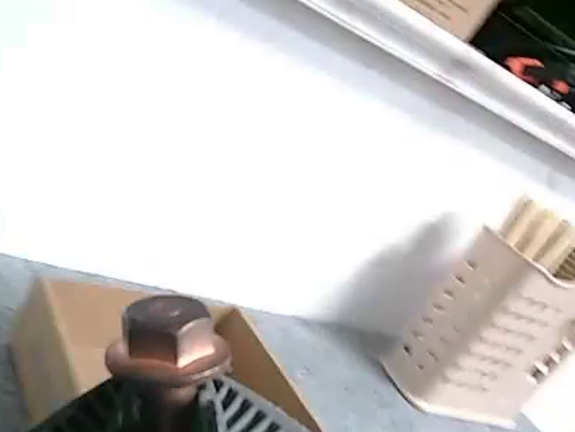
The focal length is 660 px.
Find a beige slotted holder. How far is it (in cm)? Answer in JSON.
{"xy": [533, 290], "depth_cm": 52.3}
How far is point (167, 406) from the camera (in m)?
0.122
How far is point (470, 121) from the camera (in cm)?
55.6
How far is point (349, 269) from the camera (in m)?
0.608
